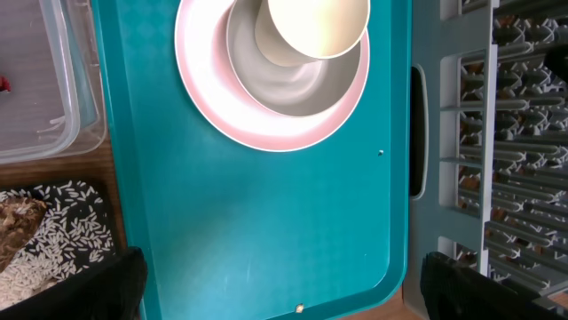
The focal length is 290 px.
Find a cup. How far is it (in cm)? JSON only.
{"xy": [308, 30], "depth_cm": 19.5}
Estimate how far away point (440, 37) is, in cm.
28.1
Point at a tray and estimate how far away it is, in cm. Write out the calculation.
Position in the image: (269, 231)
Edge pixels: (115, 160), (407, 160)
Size in pixels = 407 − 115 = 292 px
True size ≈ 30.0 cm
Depth = focal length × true size / size in pixels = 290 × 30.0 / 292 = 29.8 cm
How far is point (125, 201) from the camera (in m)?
0.246
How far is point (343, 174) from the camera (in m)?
0.326
